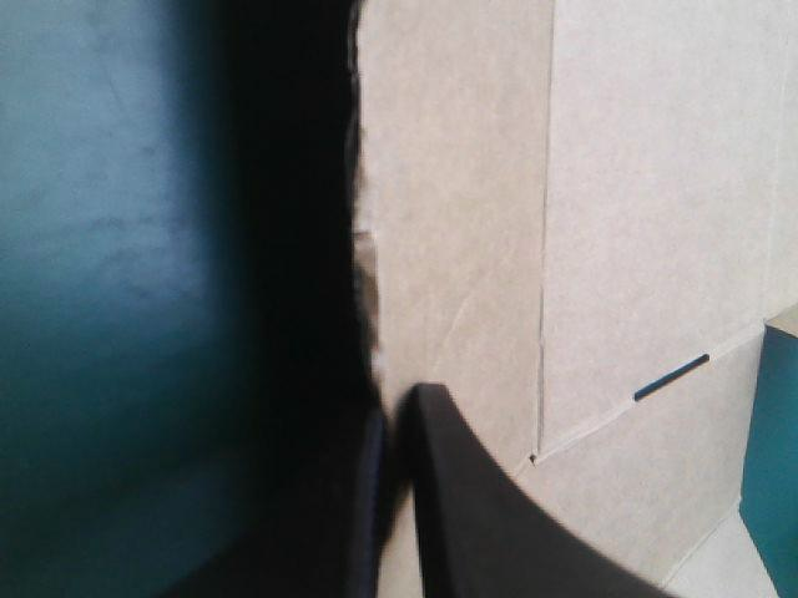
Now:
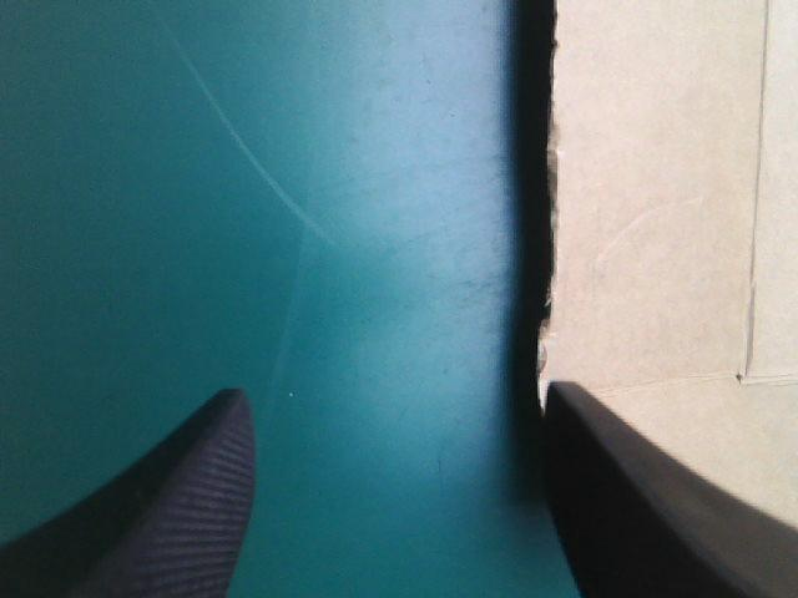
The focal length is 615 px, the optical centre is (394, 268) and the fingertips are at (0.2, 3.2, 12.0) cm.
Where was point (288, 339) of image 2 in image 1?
out of view
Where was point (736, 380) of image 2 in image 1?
[530, 463]
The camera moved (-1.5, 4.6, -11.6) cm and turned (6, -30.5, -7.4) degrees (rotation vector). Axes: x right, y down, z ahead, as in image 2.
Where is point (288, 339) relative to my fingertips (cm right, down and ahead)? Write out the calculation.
In image 1: out of view, so can't triangulate
Estimated depth ~ 23.5 cm
Right of the camera = (x - centre x) * depth / focal length = (288 - 394) * 23.5 / 615 = -4.1 cm
Down from the camera = (y - centre y) * depth / focal length = (339 - 268) * 23.5 / 615 = 2.7 cm
From the fingertips = (right, down, depth) - fingertips = (-4.1, 2.7, 23.5) - (0.2, 3.2, 12.0) = (-4.3, -0.5, 11.5) cm
Would the fingertips close on that exact spot? no
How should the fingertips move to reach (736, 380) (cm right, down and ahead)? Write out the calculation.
In image 1: (530, 463)
Lens distortion: small
Without the rotation = (530, 463) rotated by (-6, 30.5, 7.4) degrees = (939, 665)
Shift in y = 665 - 380 = 285 px
Pixels from centre = 665 - 268 = 397 px
Depth = (focal length * move down - pixels from centre * move ahead) / shift = (615 * 4.6 - 397 * (-11.6)) / 285 = (2829 - (-4605.2)) / 285 = 7434.2 / 285 = 26.1 cm
Right of the camera ~ 14.3 cm
Down from the camera ~ 4.7 cm
From the fingertips = (right, down, depth) - fingertips = (14.3, 4.7, 26.1) - (0.2, 3.2, 12.0) = (14.1, 1.5, 14.1) cm
Would the fingertips close on that exact spot? no
